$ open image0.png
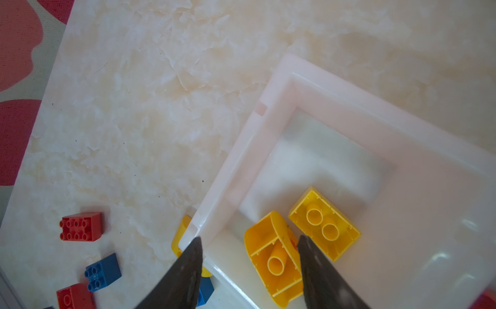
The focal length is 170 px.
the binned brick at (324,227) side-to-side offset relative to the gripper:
right 65 millimeters
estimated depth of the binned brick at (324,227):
147 millimeters
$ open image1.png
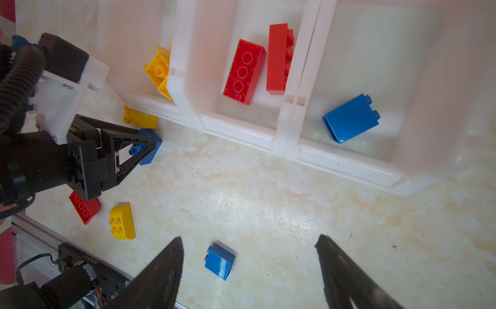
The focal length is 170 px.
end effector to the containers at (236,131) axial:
126 millimeters
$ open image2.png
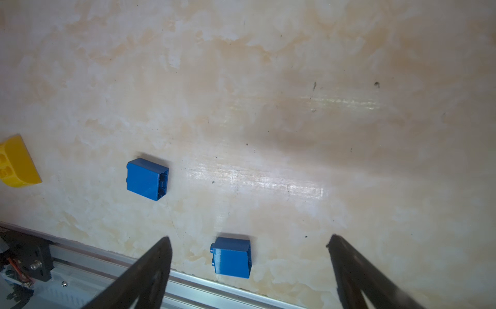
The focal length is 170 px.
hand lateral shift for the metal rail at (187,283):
left 80 millimeters
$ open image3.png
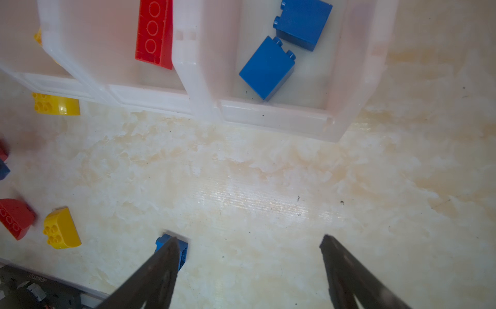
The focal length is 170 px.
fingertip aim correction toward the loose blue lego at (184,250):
left 89 millimeters, down 142 millimeters
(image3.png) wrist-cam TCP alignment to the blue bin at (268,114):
right 17 millimeters, up 44 millimeters
